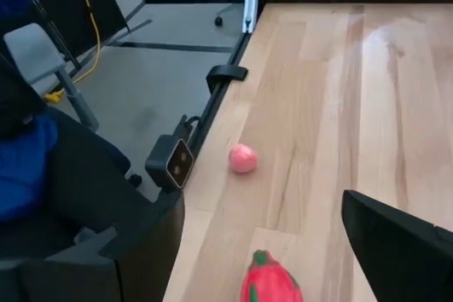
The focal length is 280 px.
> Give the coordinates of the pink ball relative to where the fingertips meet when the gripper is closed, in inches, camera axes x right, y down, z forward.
(-0.1, -0.6, 7.5)
